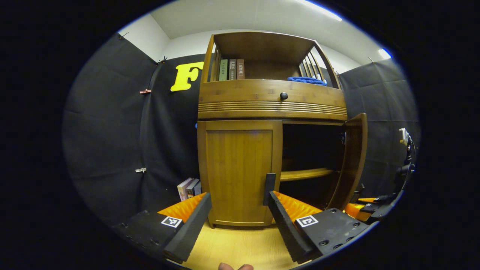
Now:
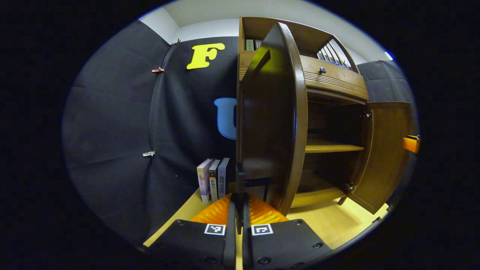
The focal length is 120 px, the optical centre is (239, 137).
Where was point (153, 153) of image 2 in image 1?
[144, 169]
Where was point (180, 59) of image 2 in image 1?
[165, 79]
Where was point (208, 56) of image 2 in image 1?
[190, 77]
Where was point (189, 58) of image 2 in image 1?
[173, 79]
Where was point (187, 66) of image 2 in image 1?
[171, 89]
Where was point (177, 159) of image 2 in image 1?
[166, 175]
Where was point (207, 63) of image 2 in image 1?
[189, 85]
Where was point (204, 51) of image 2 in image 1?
[187, 72]
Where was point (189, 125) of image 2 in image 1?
[174, 146]
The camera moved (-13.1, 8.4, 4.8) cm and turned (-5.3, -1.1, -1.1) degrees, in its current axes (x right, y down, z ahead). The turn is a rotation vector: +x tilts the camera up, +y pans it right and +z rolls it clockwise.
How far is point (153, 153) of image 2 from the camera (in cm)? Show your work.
Same point in image 1: (144, 169)
Lens distortion: too large to triangulate
Depth by eye ≈ 70.1 cm
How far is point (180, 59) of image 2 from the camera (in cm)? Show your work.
Same point in image 1: (165, 79)
Lens distortion: too large to triangulate
Depth by eye ≈ 69.7 cm
